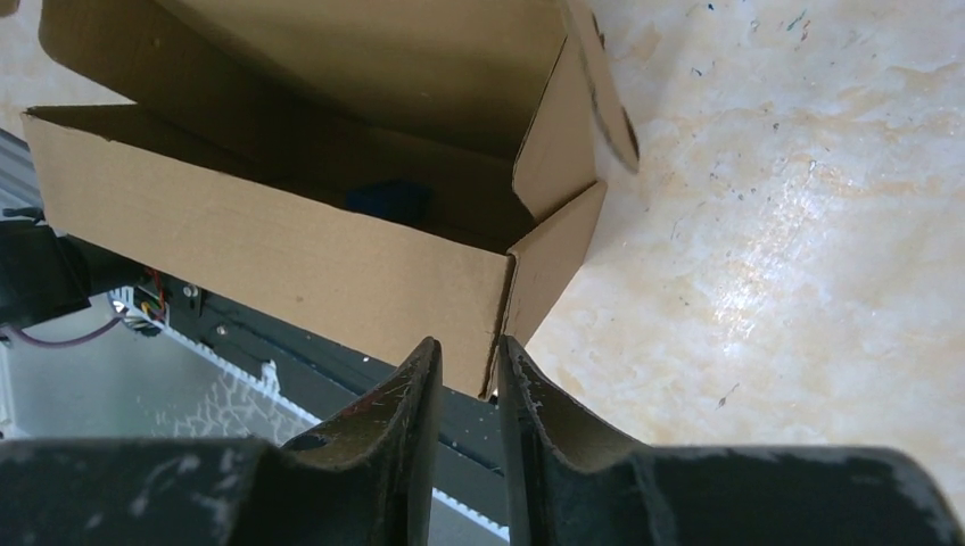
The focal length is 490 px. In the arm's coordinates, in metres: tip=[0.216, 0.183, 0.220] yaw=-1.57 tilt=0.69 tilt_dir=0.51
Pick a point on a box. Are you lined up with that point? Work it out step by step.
Box: at (310, 99)
Spot straight below the gripper: (501, 312)
Offset right in the image: about -0.205 m
Offset up in the image: about 0.084 m
Image right, in the arm's axes = (cos(yaw), sin(yaw)) = (cos(-1.57), sin(-1.57)) = (0.001, -1.000)
Image up, in the arm's axes = (-sin(yaw), cos(yaw)) = (1.000, 0.001)
Move = offset right * image right + offset up * image up = -0.205 * (0.001, -1.000) + 0.084 * (1.000, 0.001) = (0.084, 0.205) m
Target = tip + move = (0.216, 0.183) + (0.084, 0.205) = (0.300, 0.388) m
Length of the move = sqrt(0.084^2 + 0.205^2) = 0.222 m
Lined up (within 0.02 m)? 0.222 >= 0.02, so no
